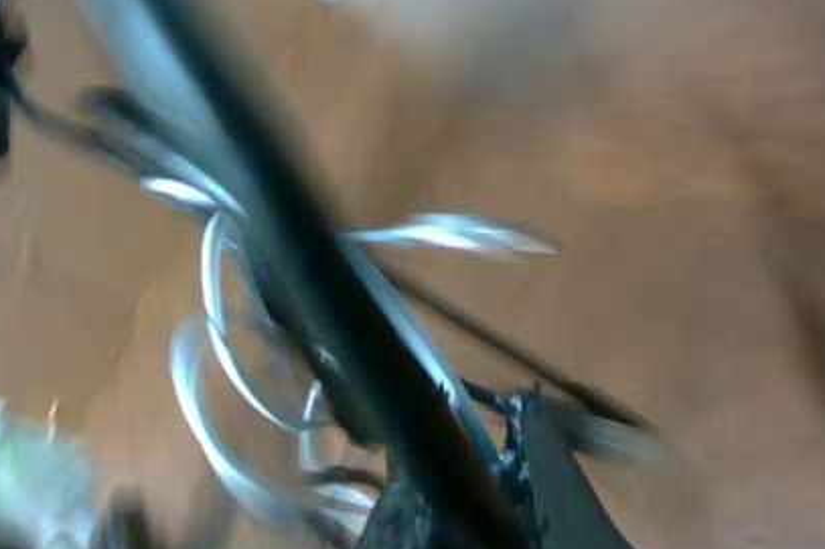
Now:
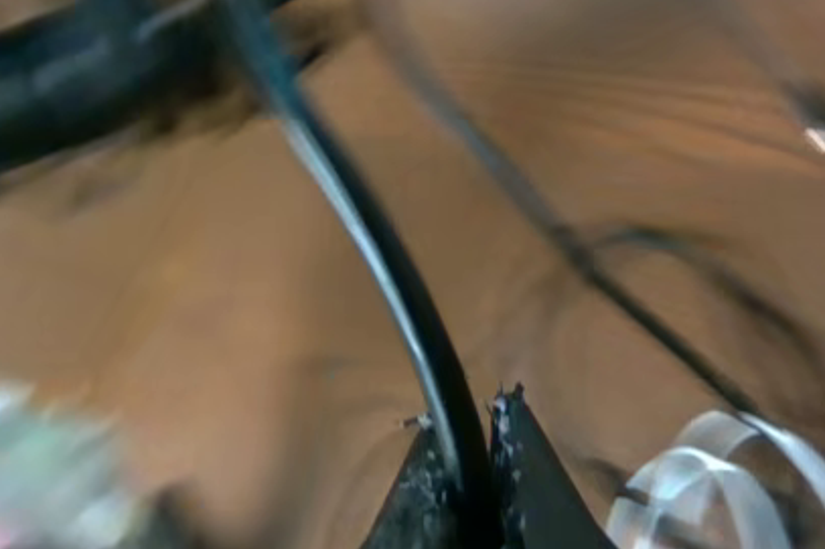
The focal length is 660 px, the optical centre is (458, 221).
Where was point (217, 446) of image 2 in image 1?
[168, 458]
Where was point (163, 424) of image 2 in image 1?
[126, 441]
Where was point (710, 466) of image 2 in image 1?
hidden
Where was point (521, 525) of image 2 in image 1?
on the gripper
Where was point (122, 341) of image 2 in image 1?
[100, 366]
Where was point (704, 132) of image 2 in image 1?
[572, 157]
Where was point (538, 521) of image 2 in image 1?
on the gripper
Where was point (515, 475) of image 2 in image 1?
on the gripper
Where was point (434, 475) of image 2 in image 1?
on the gripper
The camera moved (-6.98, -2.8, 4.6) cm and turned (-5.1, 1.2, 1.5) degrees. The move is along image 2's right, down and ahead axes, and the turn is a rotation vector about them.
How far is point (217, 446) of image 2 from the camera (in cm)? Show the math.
Same point in image 1: (168, 458)
Lens distortion: small
Corrected for the turn = (168, 458) rotated by (5.1, -1.2, -1.5) degrees = (165, 403)
Parallax in x = 165 − 217 = -52 px
Pixels from centre = 165 − 458 = -293 px
Depth = (focal length × move right − pixels from centre × move ahead) / parallax = (660 × (-6.98) − (-293) × 4.6) / (-52) = (-4606.8 − (-1347.8)) / (-52) = -3259 / (-52) = 62.7 cm
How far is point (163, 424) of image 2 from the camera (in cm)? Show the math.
Same point in image 1: (126, 441)
Lens distortion: small
Corrected for the turn = (126, 441) rotated by (5.1, -1.2, -1.5) degrees = (122, 388)
Parallax in x = 122 − 163 = -41 px
Pixels from centre = 122 − 458 = -336 px
Depth = (focal length × move right − pixels from centre × move ahead) / parallax = (660 × (-6.98) − (-336) × 4.6) / (-41) = (-4606.8 − (-1545.6)) / (-41) = -3061.2 / (-41) = 74.7 cm
